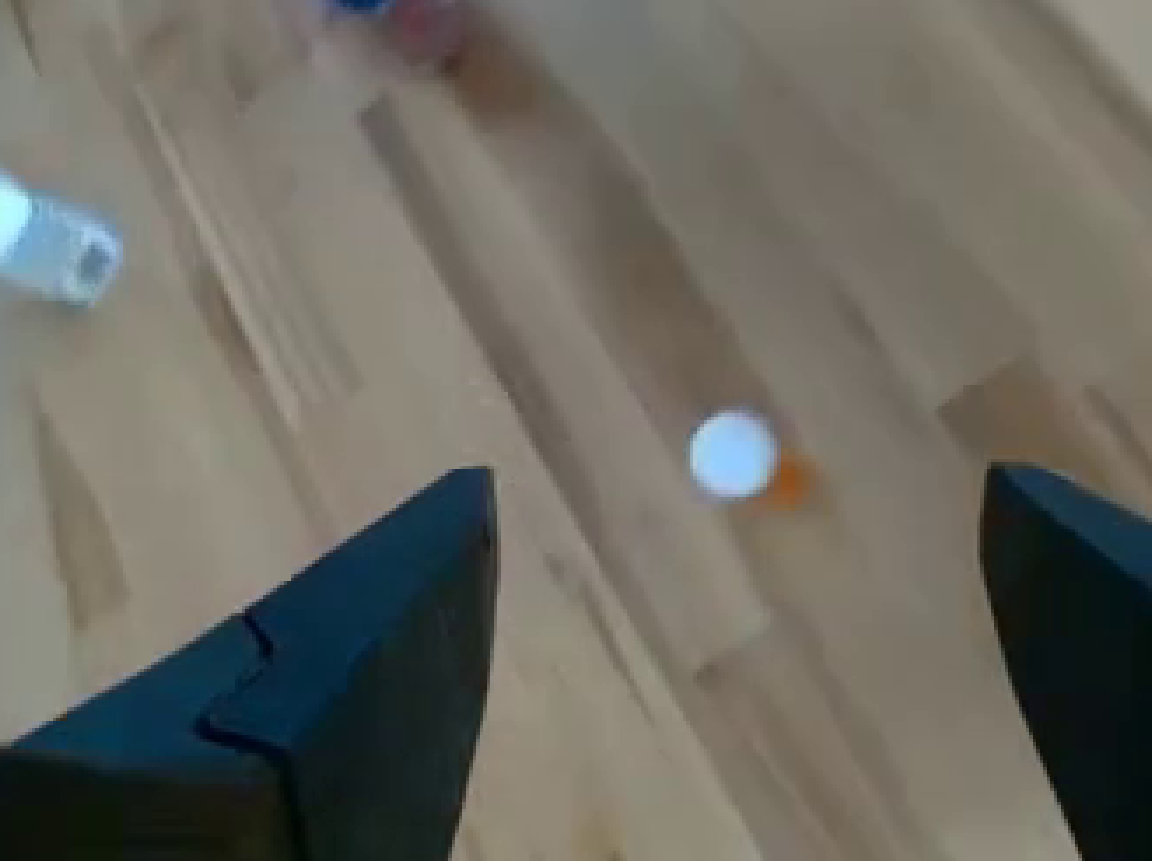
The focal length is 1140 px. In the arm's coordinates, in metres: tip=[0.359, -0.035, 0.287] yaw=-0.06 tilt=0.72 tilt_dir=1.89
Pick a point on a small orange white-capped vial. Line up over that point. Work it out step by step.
Small orange white-capped vial: pixel (730, 456)
Where the gripper would land: (953, 630)
Offset right in the image: about -0.061 m
Offset up in the image: about 0.051 m
Image right, in the arm's axes = (cos(yaw), sin(yaw)) = (cos(-0.06), sin(-0.06)) = (0.998, -0.060)
Image up, in the arm's axes = (-sin(yaw), cos(yaw)) = (0.060, 0.998)
Move = offset right * image right + offset up * image up = -0.061 * (0.998, -0.060) + 0.051 * (0.060, 0.998) = (-0.058, 0.055) m
Goal = tip + move = (0.359, -0.035) + (-0.058, 0.055) = (0.301, 0.020) m
Length of the move = sqrt((-0.058)^2 + 0.055^2) = 0.080 m
Lined up to begin with (within 0.02 m)? 0.080 >= 0.02, so no
